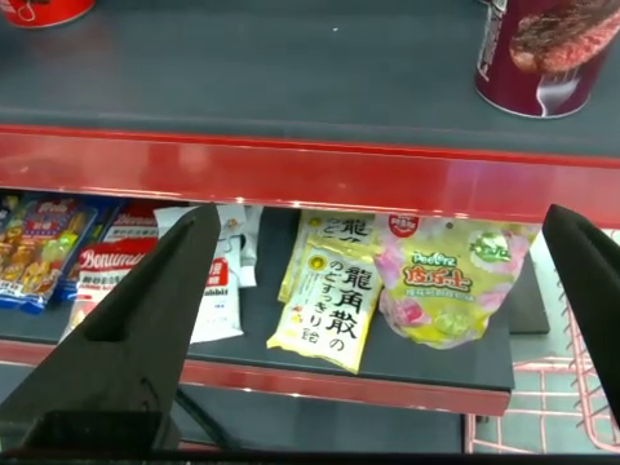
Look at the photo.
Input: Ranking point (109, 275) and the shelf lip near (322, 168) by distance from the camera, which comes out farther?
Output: Point (109, 275)
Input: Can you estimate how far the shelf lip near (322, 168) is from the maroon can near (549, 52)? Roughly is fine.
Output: Approximately 5 inches
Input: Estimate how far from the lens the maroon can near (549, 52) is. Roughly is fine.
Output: Approximately 8 inches
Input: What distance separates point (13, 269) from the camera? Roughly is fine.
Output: Approximately 28 inches
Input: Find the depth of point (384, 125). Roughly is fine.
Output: Approximately 9 inches
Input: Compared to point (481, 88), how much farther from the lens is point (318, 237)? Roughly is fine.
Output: Approximately 18 inches
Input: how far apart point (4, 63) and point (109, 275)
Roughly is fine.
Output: Approximately 16 inches
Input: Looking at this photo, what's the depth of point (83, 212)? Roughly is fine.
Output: Approximately 30 inches
